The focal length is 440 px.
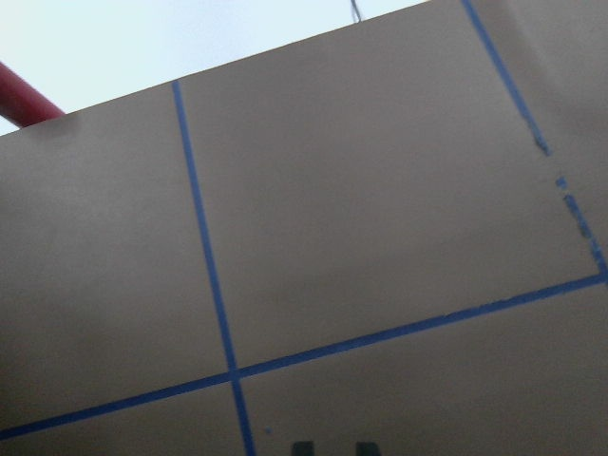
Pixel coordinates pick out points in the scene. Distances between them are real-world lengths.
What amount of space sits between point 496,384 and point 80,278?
47.2 cm

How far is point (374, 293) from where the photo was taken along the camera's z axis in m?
0.472

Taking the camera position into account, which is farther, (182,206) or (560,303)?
(182,206)

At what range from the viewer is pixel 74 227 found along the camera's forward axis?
0.547 metres

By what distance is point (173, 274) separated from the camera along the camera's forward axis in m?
0.511

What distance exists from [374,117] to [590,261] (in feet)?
0.919

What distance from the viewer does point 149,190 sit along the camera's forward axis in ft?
1.796

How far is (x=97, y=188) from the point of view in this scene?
1.834ft

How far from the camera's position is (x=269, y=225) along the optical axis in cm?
51.2

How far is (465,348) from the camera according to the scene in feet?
1.455

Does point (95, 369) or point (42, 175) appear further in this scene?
point (42, 175)

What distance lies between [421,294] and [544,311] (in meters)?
0.121

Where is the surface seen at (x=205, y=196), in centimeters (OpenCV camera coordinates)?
(-11.9, -4.2, 53.5)

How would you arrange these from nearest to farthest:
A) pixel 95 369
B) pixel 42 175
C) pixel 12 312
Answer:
pixel 95 369 < pixel 12 312 < pixel 42 175

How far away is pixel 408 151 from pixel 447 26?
0.183m

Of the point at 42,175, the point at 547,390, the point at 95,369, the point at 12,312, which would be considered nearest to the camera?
the point at 547,390

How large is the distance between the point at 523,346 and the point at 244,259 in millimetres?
304

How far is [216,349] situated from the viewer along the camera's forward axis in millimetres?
478

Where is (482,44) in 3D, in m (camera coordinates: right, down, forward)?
(0.219, -0.230, 0.543)

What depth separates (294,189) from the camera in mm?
521

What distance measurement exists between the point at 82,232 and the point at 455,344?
17.76 inches

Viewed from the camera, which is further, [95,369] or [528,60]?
[528,60]

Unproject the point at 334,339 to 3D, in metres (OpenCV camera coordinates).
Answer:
(0.032, 0.114, 0.464)
